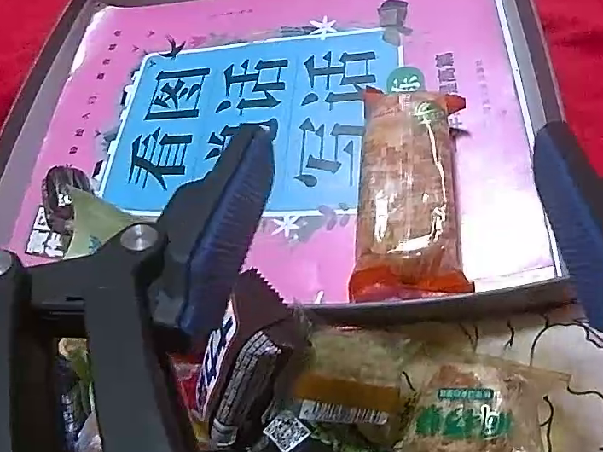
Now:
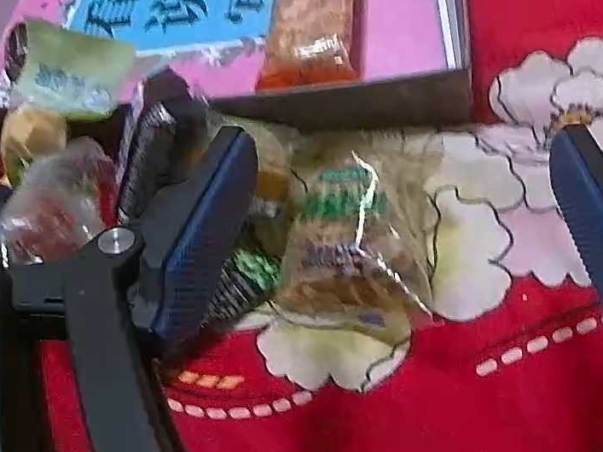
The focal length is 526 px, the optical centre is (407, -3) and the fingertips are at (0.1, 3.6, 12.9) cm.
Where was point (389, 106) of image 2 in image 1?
[499, 306]
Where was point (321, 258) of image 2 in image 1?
out of view
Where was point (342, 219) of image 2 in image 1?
[467, 438]
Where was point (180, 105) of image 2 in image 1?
[282, 331]
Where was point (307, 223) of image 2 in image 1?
[426, 437]
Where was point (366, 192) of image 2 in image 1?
[491, 412]
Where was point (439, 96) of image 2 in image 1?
[551, 295]
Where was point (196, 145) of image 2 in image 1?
[304, 371]
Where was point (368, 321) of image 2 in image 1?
out of view
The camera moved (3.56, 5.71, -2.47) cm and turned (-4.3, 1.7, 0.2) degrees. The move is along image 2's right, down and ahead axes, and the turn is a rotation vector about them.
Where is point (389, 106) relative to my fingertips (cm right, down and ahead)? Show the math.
Match in image 1: (499, 306)
Lens distortion: too large to triangulate
Depth ≈ 19.8 cm
Right of the camera = (x - centre x) × depth / focal length = (389 - 407) × 19.8 / 526 = -0.7 cm
Down from the camera = (y - centre y) × depth / focal length = (106 - (-3)) × 19.8 / 526 = 4.1 cm
Offset = (right, down, depth) - fingertips = (-0.7, 4.1, 19.8) - (0.1, 3.6, 12.9) = (-0.8, 0.5, 6.9) cm
Between the fingers? no
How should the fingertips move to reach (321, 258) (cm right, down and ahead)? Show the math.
Match in image 1: out of view, so can't triangulate
Depth ≈ 14.8 cm
Right of the camera ≈ -2.7 cm
Down from the camera ≈ 8.1 cm
Offset = (right, down, depth) - fingertips = (-2.7, 8.1, 14.8) - (0.1, 3.6, 12.9) = (-2.8, 4.5, 1.9) cm
Between the fingers? no
